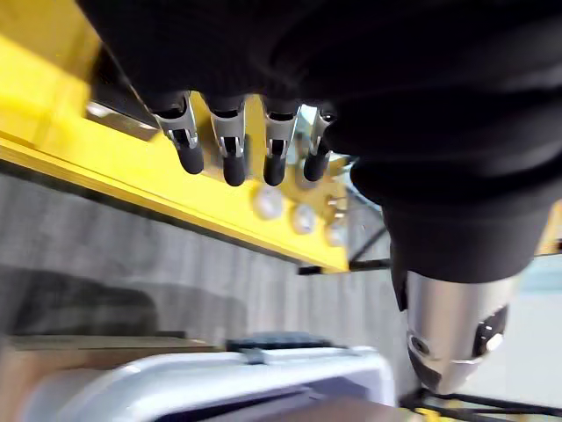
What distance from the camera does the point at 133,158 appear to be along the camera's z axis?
0.433 meters

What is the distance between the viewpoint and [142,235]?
63.5 cm

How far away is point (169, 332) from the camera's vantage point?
2.190 feet

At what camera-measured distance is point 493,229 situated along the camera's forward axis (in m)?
0.076

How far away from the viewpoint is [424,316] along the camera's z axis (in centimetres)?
12.8

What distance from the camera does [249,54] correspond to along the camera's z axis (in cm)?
7.0

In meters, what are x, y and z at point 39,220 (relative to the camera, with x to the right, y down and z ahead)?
(-0.455, 0.001, 0.491)

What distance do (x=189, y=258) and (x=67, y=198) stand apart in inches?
11.78

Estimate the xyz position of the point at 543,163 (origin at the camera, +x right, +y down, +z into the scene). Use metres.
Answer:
(0.061, -0.013, 0.063)

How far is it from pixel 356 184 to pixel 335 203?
2.443 ft

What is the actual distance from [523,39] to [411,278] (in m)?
0.091

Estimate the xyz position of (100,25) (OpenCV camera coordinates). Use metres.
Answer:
(-0.048, -0.050, 0.069)

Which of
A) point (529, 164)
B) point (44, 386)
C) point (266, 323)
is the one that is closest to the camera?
point (529, 164)

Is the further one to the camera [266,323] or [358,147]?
[266,323]

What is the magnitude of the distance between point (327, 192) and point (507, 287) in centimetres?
73.1

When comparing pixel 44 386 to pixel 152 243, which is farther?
pixel 152 243

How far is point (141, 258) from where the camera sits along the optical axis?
0.627m

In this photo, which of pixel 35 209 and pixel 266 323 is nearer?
pixel 35 209

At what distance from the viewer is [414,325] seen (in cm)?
14.2

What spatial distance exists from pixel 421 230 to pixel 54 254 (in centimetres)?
63.7

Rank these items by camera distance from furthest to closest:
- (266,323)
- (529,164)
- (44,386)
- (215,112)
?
(266,323)
(44,386)
(215,112)
(529,164)

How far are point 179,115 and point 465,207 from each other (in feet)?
0.413

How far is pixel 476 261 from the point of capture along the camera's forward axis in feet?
0.312
